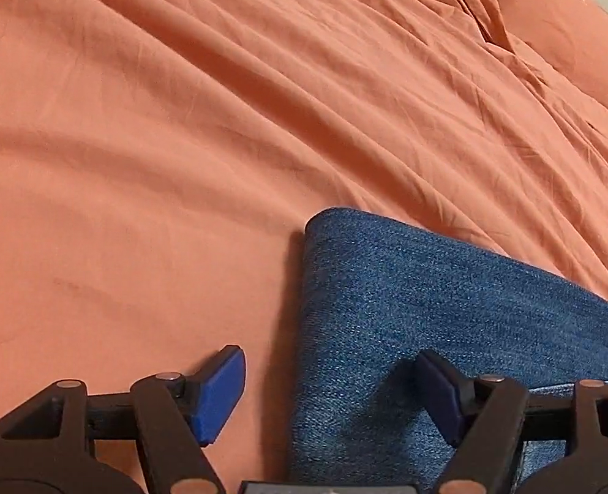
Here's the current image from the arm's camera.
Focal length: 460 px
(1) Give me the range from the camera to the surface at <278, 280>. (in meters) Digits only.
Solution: 0.180
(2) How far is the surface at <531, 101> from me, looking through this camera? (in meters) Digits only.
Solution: 0.585
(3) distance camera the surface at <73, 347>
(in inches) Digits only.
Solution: 4.8
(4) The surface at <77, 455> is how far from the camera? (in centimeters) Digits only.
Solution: 6.4
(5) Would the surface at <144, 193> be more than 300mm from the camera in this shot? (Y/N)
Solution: N.
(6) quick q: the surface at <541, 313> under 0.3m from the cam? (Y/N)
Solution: Y.
